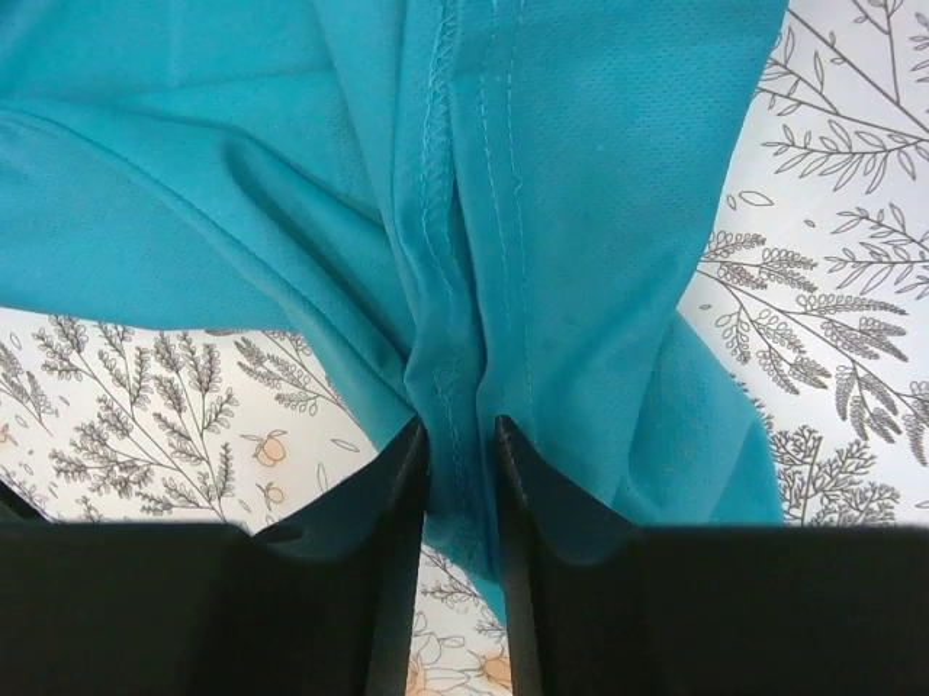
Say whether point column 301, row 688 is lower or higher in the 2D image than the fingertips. lower
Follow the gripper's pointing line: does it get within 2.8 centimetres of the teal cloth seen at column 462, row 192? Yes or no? no
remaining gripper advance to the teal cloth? 3.4 centimetres
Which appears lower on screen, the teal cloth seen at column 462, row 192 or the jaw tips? the jaw tips
